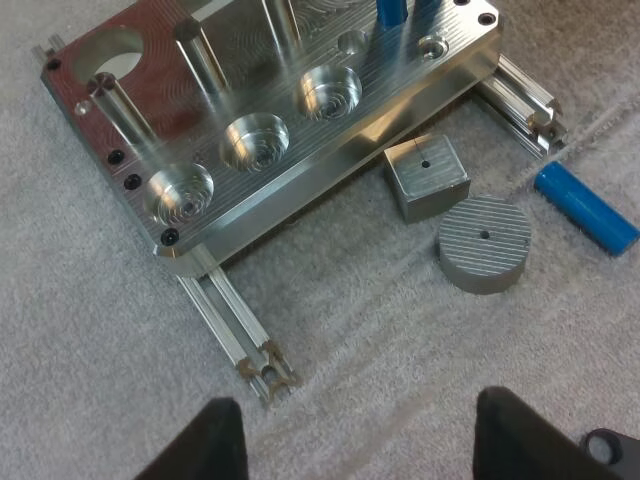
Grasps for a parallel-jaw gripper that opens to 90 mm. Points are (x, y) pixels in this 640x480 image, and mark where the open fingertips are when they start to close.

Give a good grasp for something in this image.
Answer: [[175, 82], [235, 54]]

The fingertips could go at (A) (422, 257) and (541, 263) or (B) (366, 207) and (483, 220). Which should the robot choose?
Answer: A

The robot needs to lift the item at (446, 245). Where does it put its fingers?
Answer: [[420, 242], [545, 259]]

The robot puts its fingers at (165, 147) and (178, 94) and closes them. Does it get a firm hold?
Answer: No

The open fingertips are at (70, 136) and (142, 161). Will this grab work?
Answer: No

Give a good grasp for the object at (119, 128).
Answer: [[98, 137], [154, 99]]

